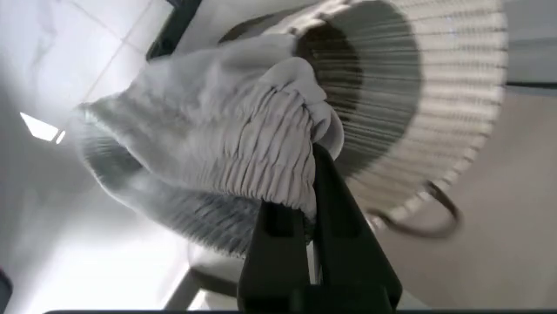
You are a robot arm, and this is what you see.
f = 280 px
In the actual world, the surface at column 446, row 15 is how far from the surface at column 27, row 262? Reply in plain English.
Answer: 90cm
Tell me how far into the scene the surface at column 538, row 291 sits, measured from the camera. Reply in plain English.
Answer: 72cm.
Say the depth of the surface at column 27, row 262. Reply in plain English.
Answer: Depth: 57cm.
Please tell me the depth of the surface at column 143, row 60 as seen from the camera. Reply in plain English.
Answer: It's roughly 58cm from the lens.
